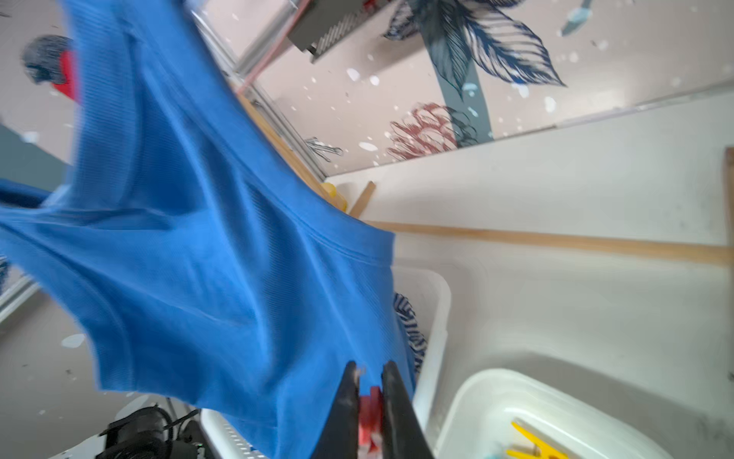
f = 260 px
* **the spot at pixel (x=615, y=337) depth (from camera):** 26.5 centimeters
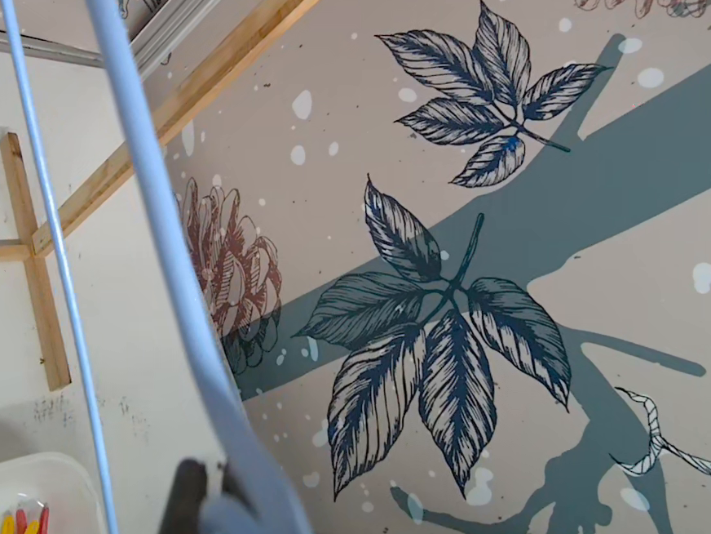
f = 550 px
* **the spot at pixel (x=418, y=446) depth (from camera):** 70.1 centimeters
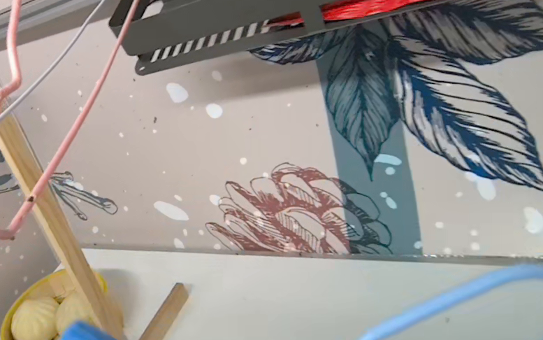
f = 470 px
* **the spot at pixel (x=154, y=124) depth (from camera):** 72.4 centimeters
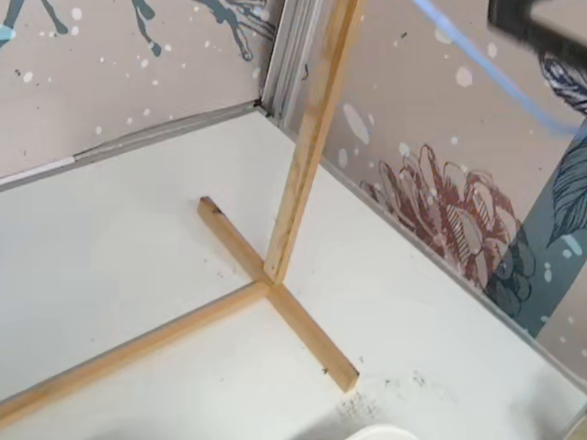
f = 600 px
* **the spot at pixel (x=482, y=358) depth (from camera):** 69.1 centimeters
